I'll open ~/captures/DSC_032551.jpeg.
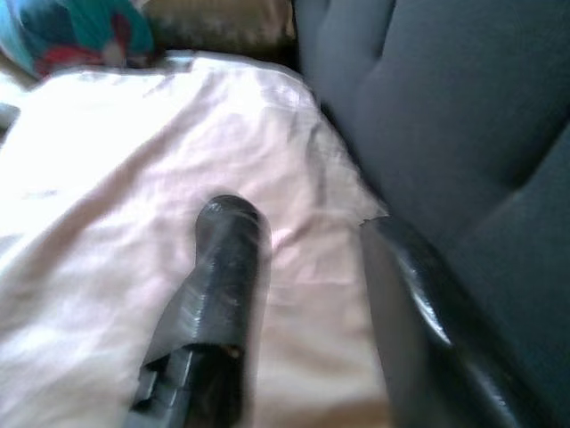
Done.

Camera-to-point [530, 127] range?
19.6 cm
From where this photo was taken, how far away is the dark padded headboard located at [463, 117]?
24.0 cm
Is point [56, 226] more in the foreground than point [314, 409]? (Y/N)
N
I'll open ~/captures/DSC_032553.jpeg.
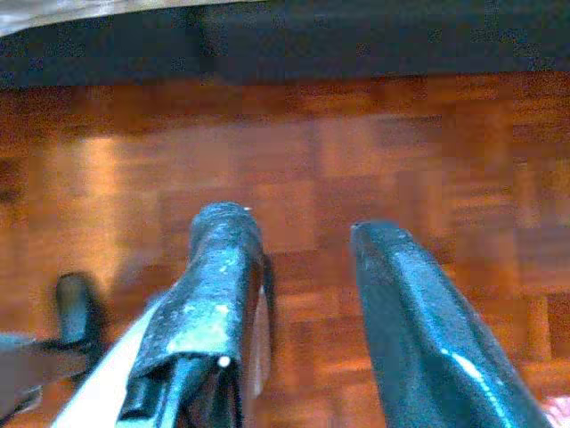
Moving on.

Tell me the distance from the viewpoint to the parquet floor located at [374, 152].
72.3 cm
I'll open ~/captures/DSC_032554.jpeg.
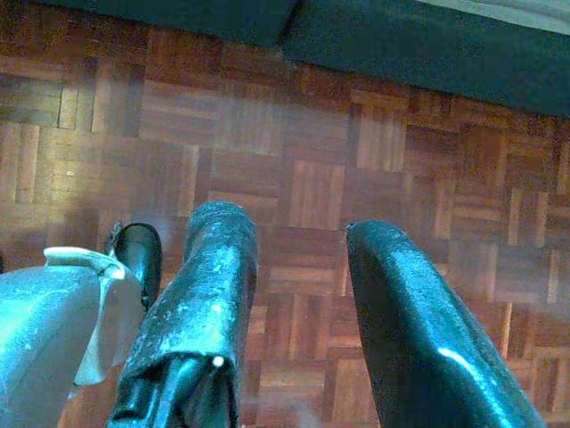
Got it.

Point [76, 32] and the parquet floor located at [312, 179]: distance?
48.8 cm
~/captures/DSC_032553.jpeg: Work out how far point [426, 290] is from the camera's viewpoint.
6.3 cm
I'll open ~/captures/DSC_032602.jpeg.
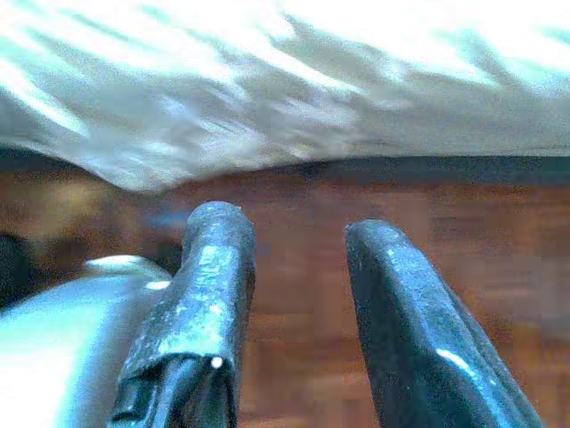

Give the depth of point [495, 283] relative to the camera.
82.6 cm
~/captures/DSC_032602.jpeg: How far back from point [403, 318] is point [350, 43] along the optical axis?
22.8 cm
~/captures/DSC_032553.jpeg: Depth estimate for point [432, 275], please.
6.7 cm
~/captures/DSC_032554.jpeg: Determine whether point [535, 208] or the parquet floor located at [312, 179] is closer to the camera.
The parquet floor located at [312, 179]
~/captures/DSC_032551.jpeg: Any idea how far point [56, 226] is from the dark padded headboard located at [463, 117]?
28.3 cm
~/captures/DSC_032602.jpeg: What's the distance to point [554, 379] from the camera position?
85.0 cm
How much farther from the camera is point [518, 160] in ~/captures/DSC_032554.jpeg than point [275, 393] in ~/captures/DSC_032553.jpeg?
15.1 cm
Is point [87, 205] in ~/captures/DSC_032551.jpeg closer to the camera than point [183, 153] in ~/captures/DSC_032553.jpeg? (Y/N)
Y
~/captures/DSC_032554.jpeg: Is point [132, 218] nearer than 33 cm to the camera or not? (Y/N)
N
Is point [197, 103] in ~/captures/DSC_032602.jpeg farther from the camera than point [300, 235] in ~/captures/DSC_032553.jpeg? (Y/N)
N
